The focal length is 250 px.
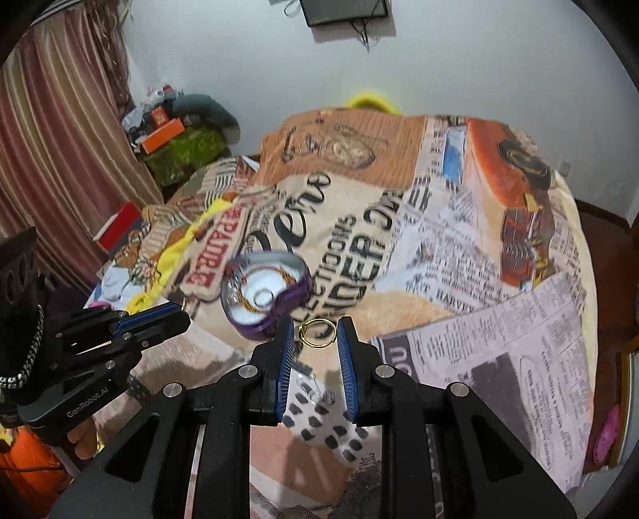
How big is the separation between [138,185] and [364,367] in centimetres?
195.8

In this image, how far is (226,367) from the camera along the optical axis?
22.0cm

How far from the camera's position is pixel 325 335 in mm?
207

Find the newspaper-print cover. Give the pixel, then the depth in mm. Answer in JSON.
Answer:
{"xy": [439, 280], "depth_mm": 226}

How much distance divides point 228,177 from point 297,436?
1007 mm

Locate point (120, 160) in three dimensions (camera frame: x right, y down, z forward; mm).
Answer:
(-1370, -745, 1255)

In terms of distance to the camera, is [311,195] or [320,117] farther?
[320,117]

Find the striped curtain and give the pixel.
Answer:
(56, 160)

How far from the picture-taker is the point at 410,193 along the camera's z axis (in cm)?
33.4

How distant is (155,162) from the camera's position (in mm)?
1343

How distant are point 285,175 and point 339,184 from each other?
14.4cm

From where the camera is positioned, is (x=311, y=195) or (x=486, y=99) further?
(x=486, y=99)

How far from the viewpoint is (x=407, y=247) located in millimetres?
287

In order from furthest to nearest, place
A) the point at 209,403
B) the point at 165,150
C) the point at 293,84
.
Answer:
the point at 165,150
the point at 293,84
the point at 209,403

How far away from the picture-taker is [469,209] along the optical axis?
1.088 feet

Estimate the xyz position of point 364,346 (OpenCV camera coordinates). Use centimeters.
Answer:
(2.1, 3.3, 9.4)

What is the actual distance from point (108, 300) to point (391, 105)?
155.2 cm

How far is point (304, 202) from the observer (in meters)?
0.390

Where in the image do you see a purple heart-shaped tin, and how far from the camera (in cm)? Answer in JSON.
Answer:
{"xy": [267, 288], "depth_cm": 26.3}

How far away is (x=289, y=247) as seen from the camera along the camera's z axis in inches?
12.74
